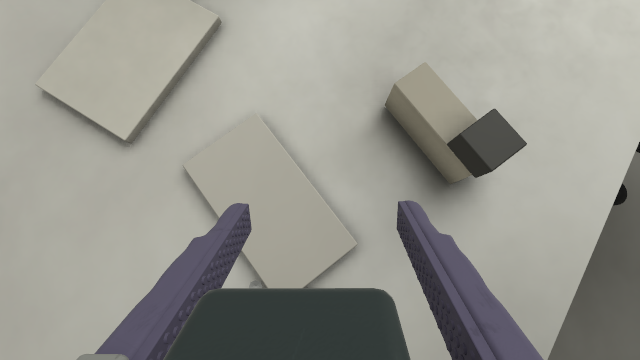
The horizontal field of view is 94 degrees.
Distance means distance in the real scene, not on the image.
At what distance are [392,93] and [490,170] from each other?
14.8cm

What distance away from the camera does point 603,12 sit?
17.51 inches

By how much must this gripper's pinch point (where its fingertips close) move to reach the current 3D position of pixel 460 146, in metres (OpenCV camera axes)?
(0.149, -0.056, 0.156)

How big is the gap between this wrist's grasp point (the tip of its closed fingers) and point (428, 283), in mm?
72

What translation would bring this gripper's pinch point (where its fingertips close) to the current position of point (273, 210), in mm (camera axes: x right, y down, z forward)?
(-60, 19, 214)

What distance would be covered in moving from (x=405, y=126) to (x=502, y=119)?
0.118 meters

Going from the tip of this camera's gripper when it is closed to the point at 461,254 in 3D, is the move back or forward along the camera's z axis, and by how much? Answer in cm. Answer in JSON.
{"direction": "back", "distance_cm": 5.6}

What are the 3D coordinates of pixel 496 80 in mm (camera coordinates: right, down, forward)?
(249, -140, 426)

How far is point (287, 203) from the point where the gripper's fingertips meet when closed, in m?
0.220

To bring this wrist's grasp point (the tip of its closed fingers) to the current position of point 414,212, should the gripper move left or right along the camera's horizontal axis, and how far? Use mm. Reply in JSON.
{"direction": "right", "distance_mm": 44}

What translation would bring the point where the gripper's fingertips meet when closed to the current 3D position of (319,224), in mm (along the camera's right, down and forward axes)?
(-2, 36, 210)

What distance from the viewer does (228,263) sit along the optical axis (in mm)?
133

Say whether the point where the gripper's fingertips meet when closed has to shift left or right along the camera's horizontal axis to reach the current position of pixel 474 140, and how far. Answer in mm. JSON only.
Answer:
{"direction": "right", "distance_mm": 157}

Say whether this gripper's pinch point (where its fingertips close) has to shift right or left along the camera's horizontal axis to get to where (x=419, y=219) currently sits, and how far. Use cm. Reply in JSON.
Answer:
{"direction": "right", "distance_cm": 4.5}

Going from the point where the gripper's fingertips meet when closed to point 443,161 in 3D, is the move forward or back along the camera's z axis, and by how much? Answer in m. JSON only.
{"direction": "forward", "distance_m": 0.207}

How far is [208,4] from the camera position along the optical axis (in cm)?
45.6

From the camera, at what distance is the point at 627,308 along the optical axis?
1.086 meters

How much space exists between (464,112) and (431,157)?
0.226ft

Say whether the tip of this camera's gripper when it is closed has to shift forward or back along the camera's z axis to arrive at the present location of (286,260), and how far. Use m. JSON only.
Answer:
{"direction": "forward", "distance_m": 0.202}

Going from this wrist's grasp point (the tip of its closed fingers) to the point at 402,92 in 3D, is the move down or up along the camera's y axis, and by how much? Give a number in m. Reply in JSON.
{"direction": "up", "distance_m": 0.124}
